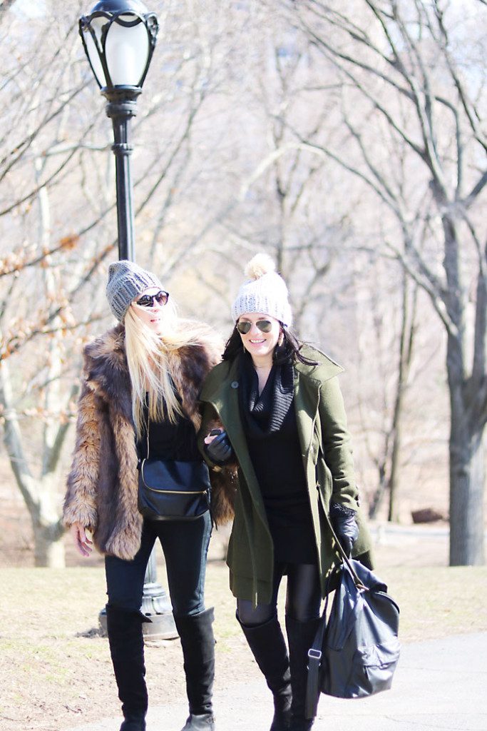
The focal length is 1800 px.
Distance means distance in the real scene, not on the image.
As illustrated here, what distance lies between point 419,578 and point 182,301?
25.8 meters

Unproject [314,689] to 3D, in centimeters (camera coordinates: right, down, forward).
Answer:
(27, 125, 696)

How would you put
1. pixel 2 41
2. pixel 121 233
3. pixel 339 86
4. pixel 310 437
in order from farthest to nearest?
1. pixel 339 86
2. pixel 2 41
3. pixel 121 233
4. pixel 310 437

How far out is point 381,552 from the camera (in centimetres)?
3475

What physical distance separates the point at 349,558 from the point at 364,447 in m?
46.4

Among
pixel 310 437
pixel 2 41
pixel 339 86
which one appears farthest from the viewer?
pixel 339 86

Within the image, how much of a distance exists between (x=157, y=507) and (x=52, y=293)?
40.3 feet

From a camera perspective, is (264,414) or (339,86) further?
(339,86)

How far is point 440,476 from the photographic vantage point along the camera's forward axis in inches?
2233

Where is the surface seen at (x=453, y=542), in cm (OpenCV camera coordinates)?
(288, 243, 2470)

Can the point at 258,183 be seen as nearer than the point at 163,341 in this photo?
No

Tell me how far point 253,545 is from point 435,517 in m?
42.2

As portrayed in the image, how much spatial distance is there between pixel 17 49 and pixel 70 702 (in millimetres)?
9216

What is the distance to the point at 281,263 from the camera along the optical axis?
3997 centimetres

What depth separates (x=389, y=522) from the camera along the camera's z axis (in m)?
48.5

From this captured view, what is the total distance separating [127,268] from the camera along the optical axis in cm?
802

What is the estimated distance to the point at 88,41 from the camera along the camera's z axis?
11.6 m

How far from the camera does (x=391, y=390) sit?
5494 centimetres

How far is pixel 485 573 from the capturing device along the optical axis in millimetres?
18125

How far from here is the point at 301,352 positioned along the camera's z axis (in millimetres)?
7672

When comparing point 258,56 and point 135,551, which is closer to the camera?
point 135,551

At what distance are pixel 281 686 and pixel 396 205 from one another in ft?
60.5

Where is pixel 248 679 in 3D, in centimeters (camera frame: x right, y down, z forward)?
(3, 176, 1011)
